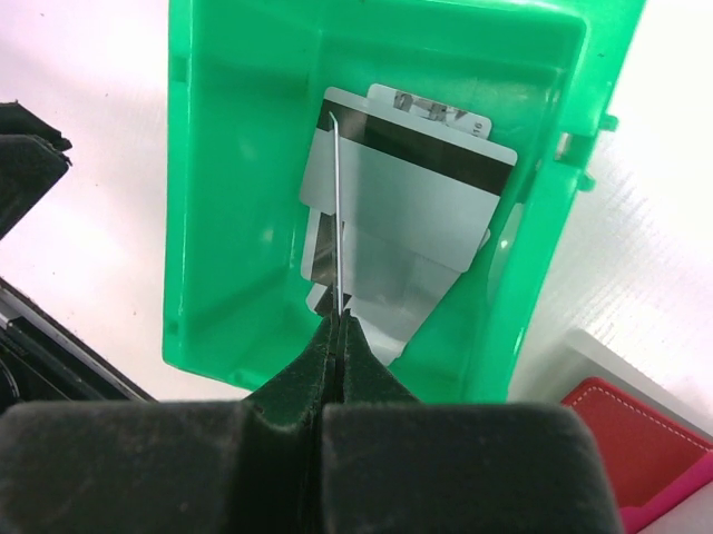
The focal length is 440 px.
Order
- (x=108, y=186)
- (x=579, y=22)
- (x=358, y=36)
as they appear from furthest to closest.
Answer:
1. (x=108, y=186)
2. (x=358, y=36)
3. (x=579, y=22)

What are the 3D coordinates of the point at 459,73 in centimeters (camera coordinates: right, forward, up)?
(3.9, 17.0, 7.6)

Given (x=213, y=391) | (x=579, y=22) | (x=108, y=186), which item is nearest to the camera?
(x=579, y=22)

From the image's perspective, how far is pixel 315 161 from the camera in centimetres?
19.8

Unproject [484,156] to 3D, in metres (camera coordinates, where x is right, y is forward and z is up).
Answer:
(0.050, 0.173, 0.045)

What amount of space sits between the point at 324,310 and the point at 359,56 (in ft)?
0.39

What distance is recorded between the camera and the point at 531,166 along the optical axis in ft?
0.56

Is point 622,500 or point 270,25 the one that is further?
point 622,500

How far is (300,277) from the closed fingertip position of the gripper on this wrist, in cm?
7.8

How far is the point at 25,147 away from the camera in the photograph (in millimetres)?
109

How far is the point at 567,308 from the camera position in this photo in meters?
0.19

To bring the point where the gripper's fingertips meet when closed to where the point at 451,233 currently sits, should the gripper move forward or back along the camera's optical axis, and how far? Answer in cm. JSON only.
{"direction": "forward", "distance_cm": 3.9}

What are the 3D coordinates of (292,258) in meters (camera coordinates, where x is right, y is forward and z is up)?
(-0.033, 0.219, 0.005)

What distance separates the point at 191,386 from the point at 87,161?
15.1 cm

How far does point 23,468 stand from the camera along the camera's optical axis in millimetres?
31

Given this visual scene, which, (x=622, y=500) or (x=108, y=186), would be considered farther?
(x=108, y=186)

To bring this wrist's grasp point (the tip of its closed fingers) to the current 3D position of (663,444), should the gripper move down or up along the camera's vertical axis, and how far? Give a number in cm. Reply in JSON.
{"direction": "down", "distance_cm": 5.3}

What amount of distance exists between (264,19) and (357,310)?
5.11 inches

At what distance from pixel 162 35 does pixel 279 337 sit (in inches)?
6.35

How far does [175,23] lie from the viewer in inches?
4.85

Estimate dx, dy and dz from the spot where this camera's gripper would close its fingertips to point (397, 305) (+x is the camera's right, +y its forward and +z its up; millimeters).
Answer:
(24, 60, 2)

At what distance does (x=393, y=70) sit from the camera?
0.18 meters

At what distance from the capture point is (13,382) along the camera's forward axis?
32.5cm

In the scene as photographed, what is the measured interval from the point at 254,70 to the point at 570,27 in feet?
0.33

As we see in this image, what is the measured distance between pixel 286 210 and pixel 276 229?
0.01m

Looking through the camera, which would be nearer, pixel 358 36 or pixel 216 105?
pixel 216 105

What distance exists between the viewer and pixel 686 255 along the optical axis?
0.542 ft
